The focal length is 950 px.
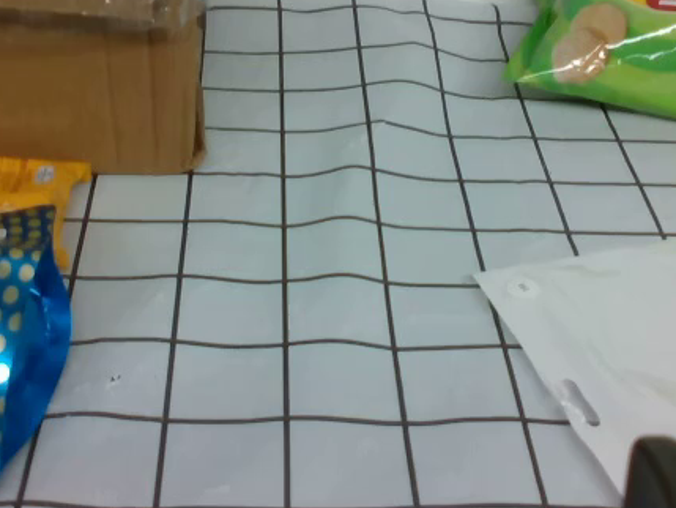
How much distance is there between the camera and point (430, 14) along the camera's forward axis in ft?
2.100

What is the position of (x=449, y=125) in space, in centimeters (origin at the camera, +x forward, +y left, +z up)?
(55.8, -6.5, 7.5)

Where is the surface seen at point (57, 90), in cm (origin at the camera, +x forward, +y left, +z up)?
(44.0, 13.0, 7.6)

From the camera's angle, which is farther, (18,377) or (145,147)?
(145,147)

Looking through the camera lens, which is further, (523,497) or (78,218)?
(78,218)

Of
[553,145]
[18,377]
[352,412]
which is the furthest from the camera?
[553,145]

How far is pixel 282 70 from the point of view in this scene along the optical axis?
0.579 meters

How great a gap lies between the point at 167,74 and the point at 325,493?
20.5 centimetres

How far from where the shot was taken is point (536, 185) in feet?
1.729

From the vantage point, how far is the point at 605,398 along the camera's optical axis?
421 mm

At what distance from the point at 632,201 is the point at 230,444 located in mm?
272

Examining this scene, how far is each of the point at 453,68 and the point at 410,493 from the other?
312 mm

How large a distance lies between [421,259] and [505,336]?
0.193 ft

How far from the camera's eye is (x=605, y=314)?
0.459 metres

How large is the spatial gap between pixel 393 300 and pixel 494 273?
57mm

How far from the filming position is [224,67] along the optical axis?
0.574m

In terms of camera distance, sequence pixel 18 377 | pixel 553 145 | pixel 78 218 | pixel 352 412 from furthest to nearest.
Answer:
pixel 553 145 > pixel 78 218 > pixel 352 412 > pixel 18 377

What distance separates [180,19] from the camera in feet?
1.381

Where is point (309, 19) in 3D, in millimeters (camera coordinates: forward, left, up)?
(624, 19, 153)

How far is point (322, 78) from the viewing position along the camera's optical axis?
0.577 m

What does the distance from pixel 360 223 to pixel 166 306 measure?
0.113 m

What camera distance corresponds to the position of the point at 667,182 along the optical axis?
54.4 centimetres

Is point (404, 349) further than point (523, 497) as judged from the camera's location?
Yes
